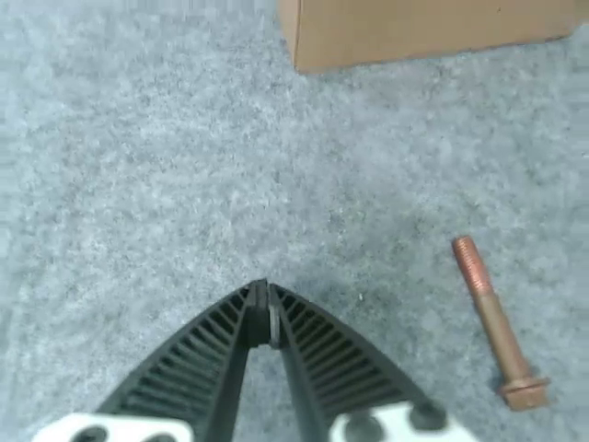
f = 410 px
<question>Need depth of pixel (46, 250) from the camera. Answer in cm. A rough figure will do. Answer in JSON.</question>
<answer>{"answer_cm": 19}</answer>
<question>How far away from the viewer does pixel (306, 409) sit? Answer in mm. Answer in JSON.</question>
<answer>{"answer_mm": 83}</answer>
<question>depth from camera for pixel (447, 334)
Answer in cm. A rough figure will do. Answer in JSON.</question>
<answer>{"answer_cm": 18}</answer>
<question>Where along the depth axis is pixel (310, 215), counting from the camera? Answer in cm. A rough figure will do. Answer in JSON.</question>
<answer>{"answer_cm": 20}</answer>
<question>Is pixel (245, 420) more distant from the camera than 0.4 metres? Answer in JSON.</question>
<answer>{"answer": false}</answer>
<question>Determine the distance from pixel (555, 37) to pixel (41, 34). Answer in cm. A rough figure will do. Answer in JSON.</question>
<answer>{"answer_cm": 32}</answer>
